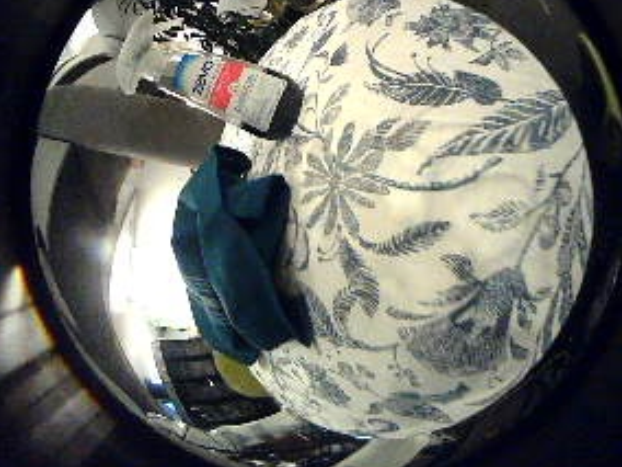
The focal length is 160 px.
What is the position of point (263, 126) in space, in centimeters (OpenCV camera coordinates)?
(-5.9, -12.0, 16.0)

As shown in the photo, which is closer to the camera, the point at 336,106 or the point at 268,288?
the point at 336,106

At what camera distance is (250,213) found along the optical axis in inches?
5.94

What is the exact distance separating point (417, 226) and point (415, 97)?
91 millimetres

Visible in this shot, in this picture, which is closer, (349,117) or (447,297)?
(447,297)

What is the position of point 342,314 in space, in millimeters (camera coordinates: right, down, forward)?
(26, 73, 142)

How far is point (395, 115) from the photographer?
87 millimetres

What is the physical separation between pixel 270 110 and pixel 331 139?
8.4 cm

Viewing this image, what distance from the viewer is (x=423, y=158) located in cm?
8.0

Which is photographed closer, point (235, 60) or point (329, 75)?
point (235, 60)

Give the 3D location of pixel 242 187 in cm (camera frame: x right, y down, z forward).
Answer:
(-7.9, -4.8, 17.4)

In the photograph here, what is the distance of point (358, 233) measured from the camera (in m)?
0.12

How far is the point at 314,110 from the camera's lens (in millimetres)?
149

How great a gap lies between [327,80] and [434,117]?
0.437ft

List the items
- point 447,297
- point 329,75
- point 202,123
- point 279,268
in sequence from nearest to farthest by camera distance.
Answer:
point 447,297, point 329,75, point 279,268, point 202,123

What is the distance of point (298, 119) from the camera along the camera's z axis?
0.17 metres

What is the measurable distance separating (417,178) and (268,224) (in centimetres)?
14.7

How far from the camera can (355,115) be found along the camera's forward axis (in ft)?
0.36

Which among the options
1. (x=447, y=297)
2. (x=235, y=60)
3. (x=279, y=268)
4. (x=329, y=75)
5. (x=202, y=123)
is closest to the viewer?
(x=447, y=297)

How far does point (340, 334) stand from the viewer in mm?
146

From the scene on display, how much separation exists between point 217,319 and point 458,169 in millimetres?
323

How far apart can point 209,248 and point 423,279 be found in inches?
8.22

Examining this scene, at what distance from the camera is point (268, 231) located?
17.8 cm
